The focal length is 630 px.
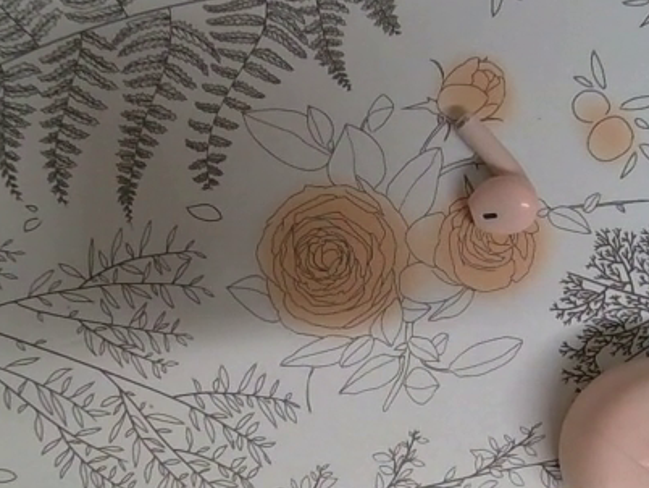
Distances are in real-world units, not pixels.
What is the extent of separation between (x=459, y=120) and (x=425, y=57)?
0.063 feet

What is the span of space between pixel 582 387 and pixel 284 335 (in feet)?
0.267

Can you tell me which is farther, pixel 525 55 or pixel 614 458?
pixel 525 55

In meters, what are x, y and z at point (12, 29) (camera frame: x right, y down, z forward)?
(-0.084, -0.058, 0.164)

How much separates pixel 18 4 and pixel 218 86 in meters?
0.058

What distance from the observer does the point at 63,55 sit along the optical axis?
0.542ft

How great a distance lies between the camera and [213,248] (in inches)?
6.56

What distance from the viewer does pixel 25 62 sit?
6.46 inches

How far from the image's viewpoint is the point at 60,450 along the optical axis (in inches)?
6.29

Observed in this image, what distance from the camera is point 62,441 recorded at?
16.0cm

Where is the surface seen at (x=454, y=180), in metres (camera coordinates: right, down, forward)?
(0.034, -0.017, 0.174)

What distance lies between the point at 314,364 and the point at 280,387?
0.011m

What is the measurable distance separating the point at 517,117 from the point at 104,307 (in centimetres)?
12.2

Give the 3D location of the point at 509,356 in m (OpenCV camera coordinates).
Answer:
(0.049, 0.030, 0.173)

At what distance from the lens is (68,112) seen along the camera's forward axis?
16.5 centimetres

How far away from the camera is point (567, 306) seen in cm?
17.5

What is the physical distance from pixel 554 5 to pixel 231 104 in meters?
0.090

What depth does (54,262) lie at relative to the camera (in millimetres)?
162

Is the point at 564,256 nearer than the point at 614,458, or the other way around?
the point at 614,458

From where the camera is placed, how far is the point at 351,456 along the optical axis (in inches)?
6.59
